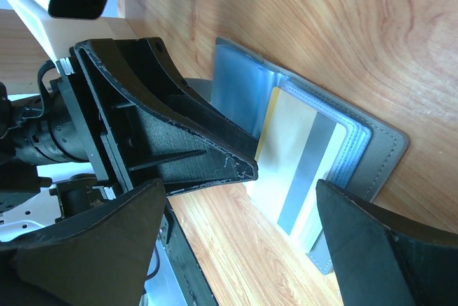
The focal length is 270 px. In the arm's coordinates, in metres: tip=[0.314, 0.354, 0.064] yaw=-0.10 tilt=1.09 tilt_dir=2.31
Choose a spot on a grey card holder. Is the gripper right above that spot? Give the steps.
Grey card holder: at (247, 76)
Spot straight below the gripper: (286, 171)
Error right in the image ≈ -0.041 m
Error up in the image ≈ 0.058 m
Image right, in the arm's axes = (cos(yaw), sin(yaw)) = (cos(-0.10), sin(-0.10)) = (0.995, -0.100)
Image up, in the arm's axes = (-sin(yaw), cos(yaw)) = (0.100, 0.995)
Move = error right * image right + error up * image up = -0.041 * (0.995, -0.100) + 0.058 * (0.100, 0.995) = (-0.035, 0.062) m
Target = tip + move = (0.314, 0.354) + (-0.035, 0.062) = (0.279, 0.416) m
Length of the move = sqrt((-0.035)^2 + 0.062^2) = 0.071 m
Lined up (within 0.02 m)? 0.071 >= 0.02, so no
